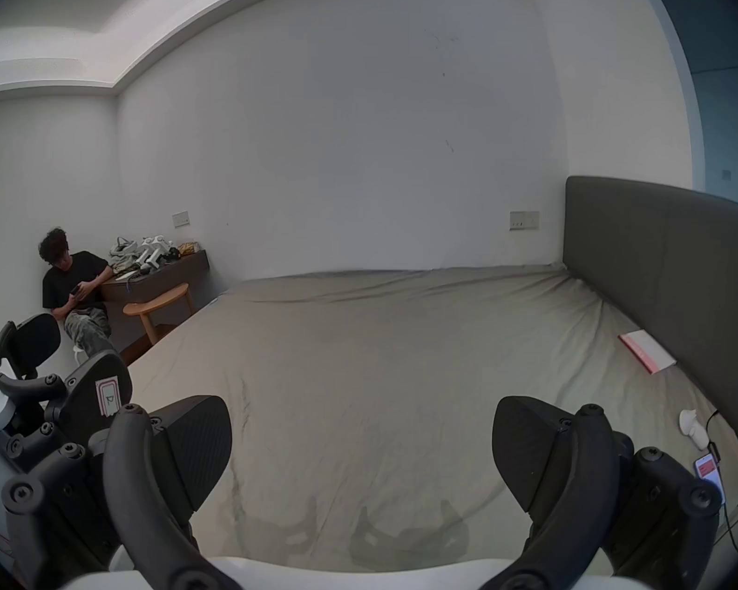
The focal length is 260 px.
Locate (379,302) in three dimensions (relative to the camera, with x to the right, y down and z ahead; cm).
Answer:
(4.5, 3.1, 111.8)

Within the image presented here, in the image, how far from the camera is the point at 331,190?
4.294 feet

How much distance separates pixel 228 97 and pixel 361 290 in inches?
55.36

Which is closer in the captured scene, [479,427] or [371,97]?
[479,427]

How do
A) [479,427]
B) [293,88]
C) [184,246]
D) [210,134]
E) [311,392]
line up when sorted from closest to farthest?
[479,427] < [311,392] < [293,88] < [210,134] < [184,246]

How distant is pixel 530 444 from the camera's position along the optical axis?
6.9 centimetres

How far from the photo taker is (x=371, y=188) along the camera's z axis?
4.182 ft

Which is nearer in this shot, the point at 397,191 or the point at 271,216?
the point at 397,191

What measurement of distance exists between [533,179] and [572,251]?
425 millimetres

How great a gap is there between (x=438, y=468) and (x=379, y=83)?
1.512 meters

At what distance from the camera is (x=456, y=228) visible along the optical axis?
50.88 inches

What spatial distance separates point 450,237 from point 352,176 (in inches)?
23.49

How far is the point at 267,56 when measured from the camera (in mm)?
1007

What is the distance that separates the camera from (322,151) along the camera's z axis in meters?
1.226

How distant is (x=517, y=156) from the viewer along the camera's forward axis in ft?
3.534

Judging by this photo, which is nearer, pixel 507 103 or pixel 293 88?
pixel 507 103

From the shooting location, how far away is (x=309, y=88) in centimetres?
108.1

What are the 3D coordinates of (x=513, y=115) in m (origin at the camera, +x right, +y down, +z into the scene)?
(0.734, -0.884, 0.990)

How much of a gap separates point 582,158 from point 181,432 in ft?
5.083

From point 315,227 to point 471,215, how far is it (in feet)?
2.763

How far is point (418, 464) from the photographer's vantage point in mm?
449

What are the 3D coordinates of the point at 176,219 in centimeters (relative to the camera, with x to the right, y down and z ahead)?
(-139.6, -52.5, 152.5)

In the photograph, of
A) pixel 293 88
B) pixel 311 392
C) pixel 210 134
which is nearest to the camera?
pixel 311 392
